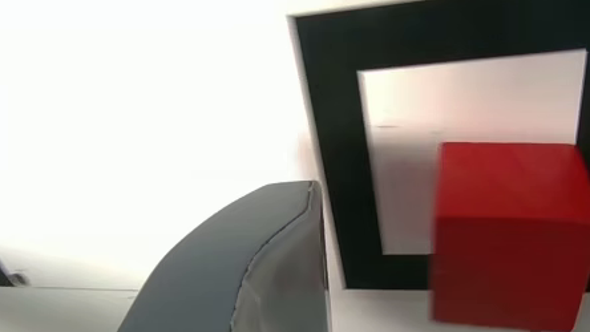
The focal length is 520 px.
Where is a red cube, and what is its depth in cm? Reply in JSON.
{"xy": [510, 241], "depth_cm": 13.1}
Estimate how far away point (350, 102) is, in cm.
16.0
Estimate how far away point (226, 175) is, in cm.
18.8
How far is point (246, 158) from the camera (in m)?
0.181
